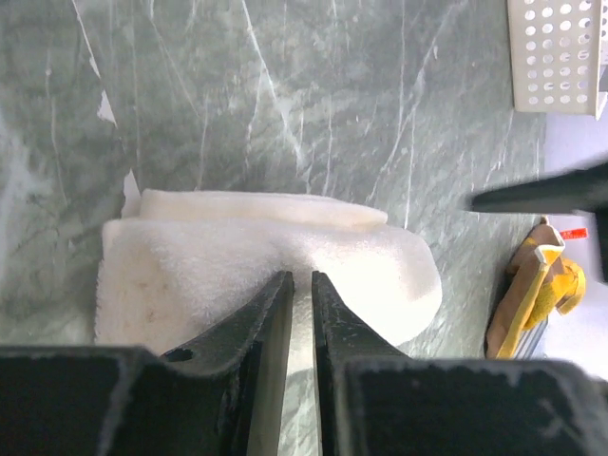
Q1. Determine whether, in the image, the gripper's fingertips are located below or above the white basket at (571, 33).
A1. below

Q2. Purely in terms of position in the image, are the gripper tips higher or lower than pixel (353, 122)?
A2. lower

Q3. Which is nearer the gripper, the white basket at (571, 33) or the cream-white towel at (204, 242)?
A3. the cream-white towel

